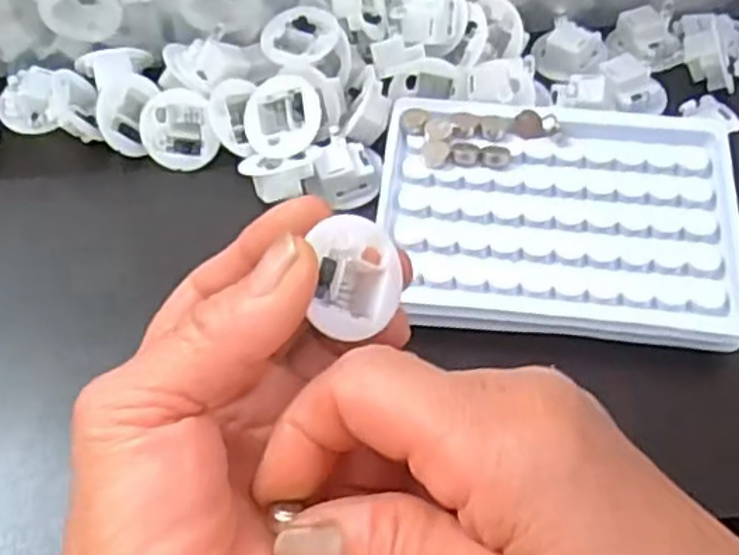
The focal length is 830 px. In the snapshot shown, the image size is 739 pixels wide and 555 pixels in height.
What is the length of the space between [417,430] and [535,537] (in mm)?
33

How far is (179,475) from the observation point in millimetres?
194

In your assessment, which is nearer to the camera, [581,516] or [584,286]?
[581,516]

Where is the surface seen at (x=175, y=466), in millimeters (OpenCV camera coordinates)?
(-46, 44, 194)

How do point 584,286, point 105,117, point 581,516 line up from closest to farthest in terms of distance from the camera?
point 581,516, point 584,286, point 105,117

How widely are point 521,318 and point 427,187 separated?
6.4cm

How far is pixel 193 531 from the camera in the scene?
0.632ft

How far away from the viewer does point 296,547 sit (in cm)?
20.2

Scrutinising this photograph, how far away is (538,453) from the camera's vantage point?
0.545ft

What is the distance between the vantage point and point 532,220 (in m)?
0.311

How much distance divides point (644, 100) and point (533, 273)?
0.106m

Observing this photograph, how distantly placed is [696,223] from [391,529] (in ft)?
0.586

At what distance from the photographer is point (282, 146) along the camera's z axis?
1.081 feet

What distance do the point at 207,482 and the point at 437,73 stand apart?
0.685ft

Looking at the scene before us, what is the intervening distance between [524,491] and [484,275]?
0.140 metres

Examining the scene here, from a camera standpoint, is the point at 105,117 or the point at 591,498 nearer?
the point at 591,498

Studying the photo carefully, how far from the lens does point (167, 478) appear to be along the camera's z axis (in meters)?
0.193

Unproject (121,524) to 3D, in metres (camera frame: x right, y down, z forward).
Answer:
(-0.056, 0.056, 0.188)

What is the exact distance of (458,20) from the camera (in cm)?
35.2

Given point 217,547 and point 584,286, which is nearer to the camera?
point 217,547

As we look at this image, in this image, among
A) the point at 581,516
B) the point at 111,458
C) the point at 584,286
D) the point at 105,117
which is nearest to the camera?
the point at 581,516

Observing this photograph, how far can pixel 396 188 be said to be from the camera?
0.320 m

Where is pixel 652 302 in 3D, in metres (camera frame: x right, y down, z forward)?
(0.098, 0.008, 0.290)
